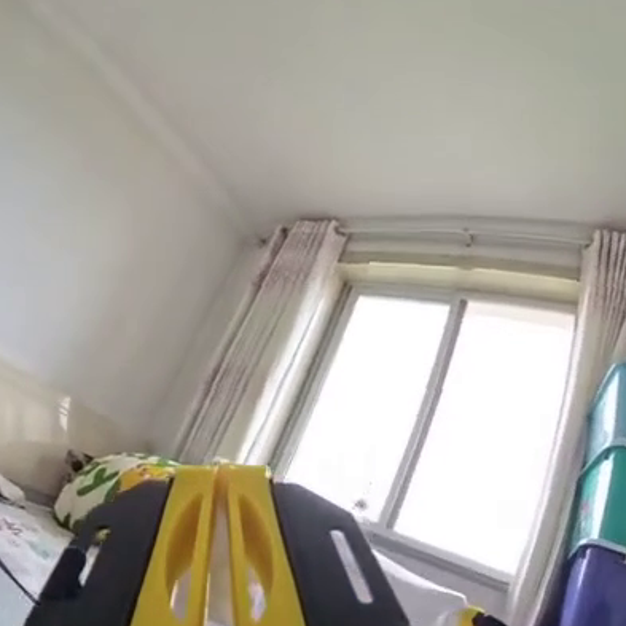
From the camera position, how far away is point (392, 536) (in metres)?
1.838

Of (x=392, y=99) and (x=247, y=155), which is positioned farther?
(x=247, y=155)

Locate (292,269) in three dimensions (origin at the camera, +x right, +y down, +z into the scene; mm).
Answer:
(-127, -276, 2913)

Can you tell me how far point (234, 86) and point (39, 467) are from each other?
2.339 m

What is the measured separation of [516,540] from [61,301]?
8.469 feet

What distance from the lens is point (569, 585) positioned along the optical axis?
1156 millimetres

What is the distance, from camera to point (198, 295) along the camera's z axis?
3.110 m

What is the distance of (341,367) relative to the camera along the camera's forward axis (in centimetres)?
274.1

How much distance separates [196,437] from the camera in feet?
7.883

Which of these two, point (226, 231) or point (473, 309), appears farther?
point (226, 231)

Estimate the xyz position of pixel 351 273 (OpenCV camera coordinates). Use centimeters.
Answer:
(25.4, -26.7, 303.8)

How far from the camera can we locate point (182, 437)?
2.456 m

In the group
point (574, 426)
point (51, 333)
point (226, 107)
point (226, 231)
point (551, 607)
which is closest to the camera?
point (551, 607)

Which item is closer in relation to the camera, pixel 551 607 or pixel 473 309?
pixel 551 607

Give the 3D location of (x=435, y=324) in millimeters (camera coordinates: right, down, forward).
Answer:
(722, 42, 2660)

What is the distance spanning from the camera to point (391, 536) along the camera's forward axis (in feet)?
6.027

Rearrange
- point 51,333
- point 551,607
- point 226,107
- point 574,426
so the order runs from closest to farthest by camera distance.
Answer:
point 551,607, point 574,426, point 51,333, point 226,107

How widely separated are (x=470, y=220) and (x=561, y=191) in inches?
22.61

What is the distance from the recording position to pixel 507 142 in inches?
84.30

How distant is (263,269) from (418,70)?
1575 mm

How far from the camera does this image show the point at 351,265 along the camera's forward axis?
2.977m

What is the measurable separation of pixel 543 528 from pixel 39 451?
236.7 centimetres

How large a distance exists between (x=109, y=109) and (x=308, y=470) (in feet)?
8.077
